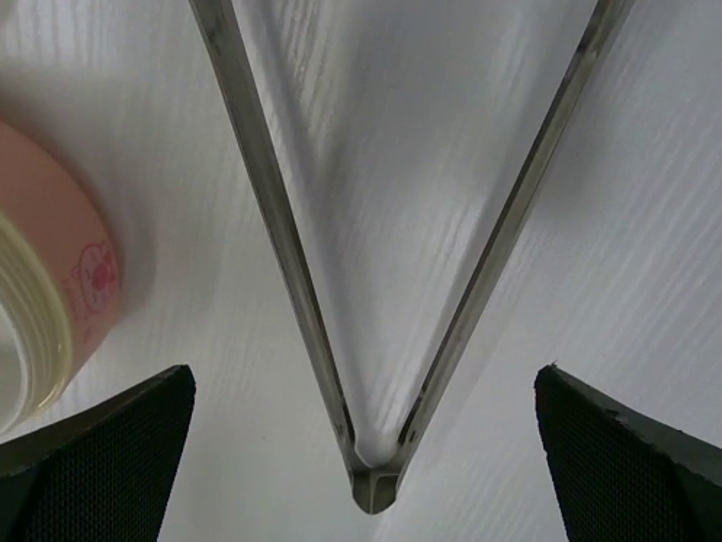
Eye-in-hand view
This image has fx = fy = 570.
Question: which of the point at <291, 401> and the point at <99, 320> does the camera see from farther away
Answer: the point at <291, 401>

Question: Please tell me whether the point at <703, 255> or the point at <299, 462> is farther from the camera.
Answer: the point at <299, 462>

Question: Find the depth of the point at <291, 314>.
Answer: 8.5 inches

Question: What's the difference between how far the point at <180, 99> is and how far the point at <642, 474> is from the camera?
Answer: 3.7 inches

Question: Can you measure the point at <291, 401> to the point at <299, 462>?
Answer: 1.5 inches

